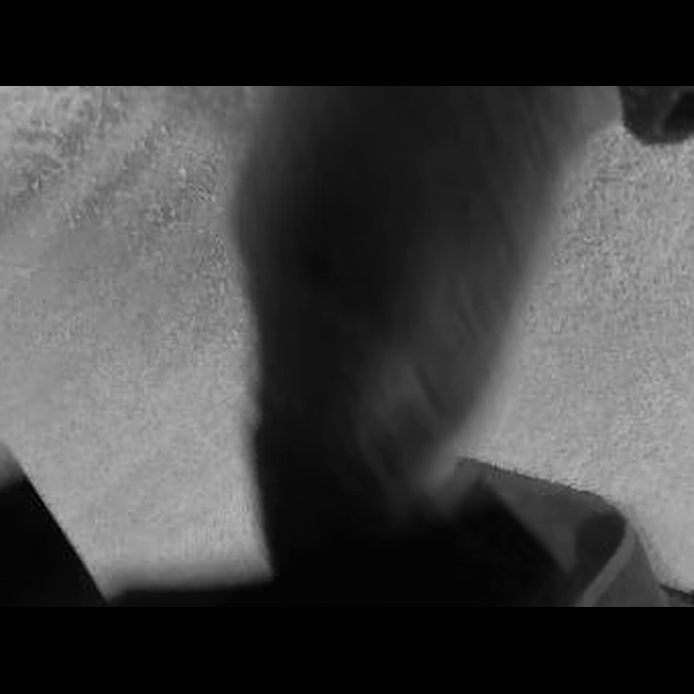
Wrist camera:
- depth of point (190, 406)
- 56.6cm
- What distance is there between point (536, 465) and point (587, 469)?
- 2.2cm
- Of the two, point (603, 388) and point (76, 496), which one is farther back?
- point (76, 496)
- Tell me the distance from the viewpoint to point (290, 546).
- 17.8cm
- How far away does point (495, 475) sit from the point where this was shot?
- 57.0cm
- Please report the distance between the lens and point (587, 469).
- 56.3cm
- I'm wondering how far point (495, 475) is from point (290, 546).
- 40.0cm
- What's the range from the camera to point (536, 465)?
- 56.5cm
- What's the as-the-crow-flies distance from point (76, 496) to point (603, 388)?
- 26.9cm
